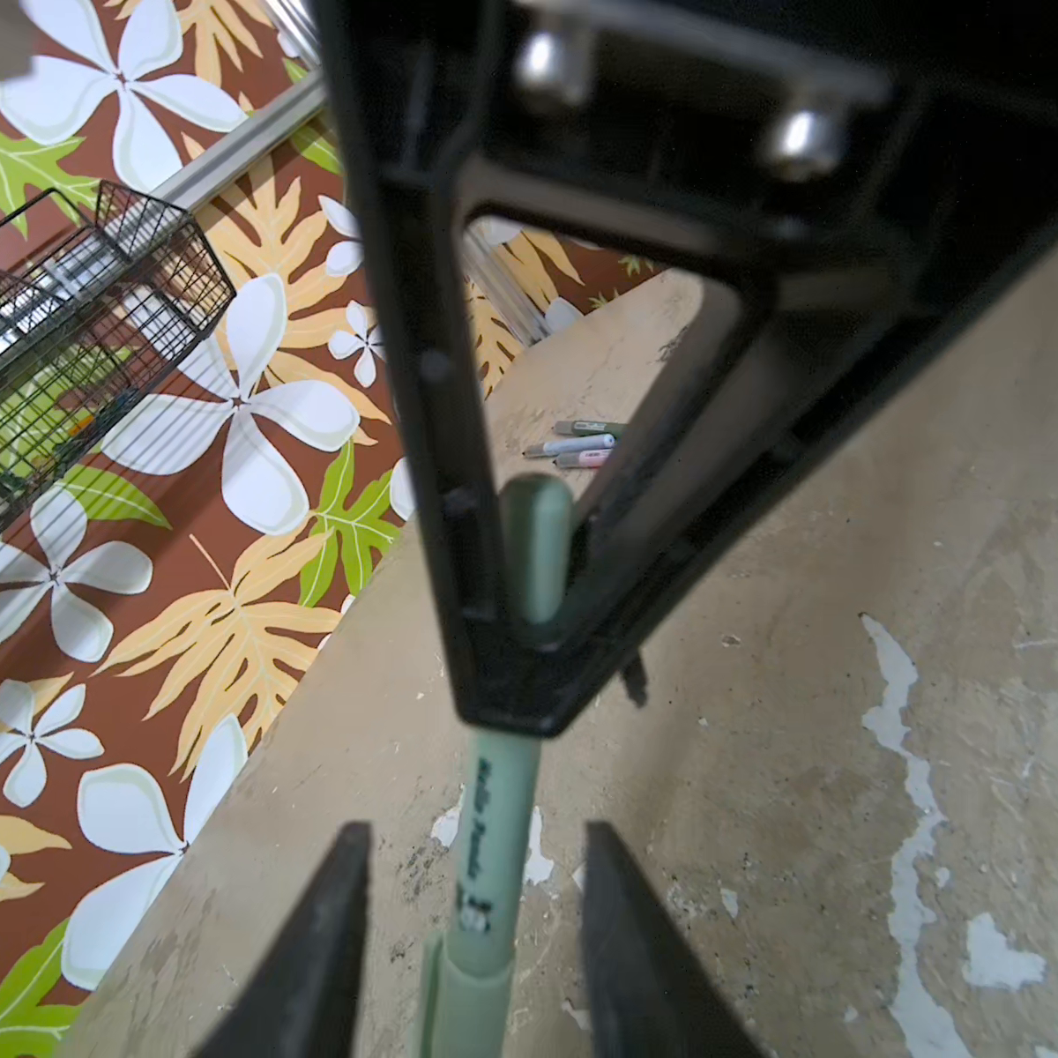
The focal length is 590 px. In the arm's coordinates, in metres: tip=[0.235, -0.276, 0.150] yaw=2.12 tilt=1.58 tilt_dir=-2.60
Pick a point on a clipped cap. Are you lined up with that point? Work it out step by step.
Clipped cap: pixel (461, 998)
Where the gripper would land if lowered straight down: (468, 866)
Error right in the image ≈ -0.012 m
Error up in the image ≈ -0.009 m
Image right, in the arm's axes = (cos(yaw), sin(yaw)) = (cos(2.12), sin(2.12)) = (-0.522, 0.853)
Image up, in the arm's axes = (-sin(yaw), cos(yaw)) = (-0.853, -0.522)
Move = error right × image right + error up × image up = -0.012 × (-0.522, 0.853) + (-0.009) × (-0.853, -0.522) = (0.014, -0.006) m
Goal = tip + move = (0.235, -0.276) + (0.014, -0.006) = (0.249, -0.282) m
Distance to move = √(0.014² + (-0.006)²) = 0.015 m
Lined up (within 0.02 m)? 0.015 < 0.02, so yes
